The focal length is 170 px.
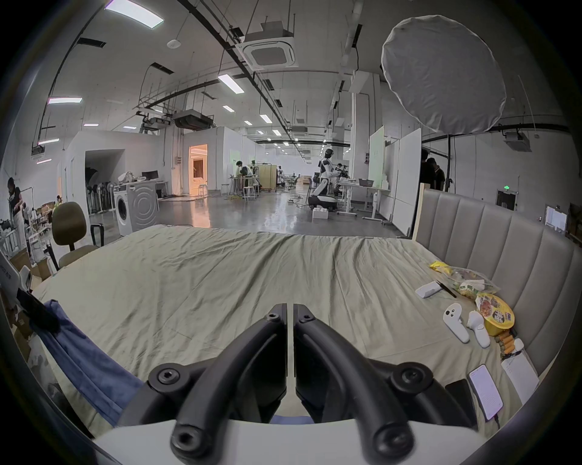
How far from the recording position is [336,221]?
3400mm

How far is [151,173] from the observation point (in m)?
5.228

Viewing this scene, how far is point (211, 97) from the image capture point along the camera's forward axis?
5.005 meters

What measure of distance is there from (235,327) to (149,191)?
9.116ft

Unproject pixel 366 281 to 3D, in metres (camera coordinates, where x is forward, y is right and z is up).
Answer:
(0.557, 0.265, -0.173)

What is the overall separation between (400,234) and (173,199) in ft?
24.696

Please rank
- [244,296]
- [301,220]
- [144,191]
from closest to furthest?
[244,296] → [144,191] → [301,220]

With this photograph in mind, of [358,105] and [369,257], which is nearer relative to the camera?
[369,257]

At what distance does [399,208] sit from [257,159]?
623.8cm

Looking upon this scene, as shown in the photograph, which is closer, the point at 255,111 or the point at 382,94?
the point at 382,94

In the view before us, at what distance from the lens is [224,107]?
5.768 meters

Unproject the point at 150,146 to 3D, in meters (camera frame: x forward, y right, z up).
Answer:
(4.975, -5.890, 3.627)

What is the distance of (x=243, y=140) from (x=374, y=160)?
6.041 meters

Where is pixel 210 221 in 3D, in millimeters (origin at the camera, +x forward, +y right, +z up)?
(3378, -1703, 233)

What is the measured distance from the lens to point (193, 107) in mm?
5119

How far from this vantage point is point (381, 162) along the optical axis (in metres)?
3.226

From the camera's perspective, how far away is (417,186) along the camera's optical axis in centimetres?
205.5

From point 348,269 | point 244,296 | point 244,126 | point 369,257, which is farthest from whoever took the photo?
point 244,126

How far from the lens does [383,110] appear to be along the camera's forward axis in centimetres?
492.2

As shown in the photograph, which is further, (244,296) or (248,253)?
(248,253)

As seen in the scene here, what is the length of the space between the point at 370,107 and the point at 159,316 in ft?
22.947

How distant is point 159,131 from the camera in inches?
204.89

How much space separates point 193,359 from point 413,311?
0.582 meters
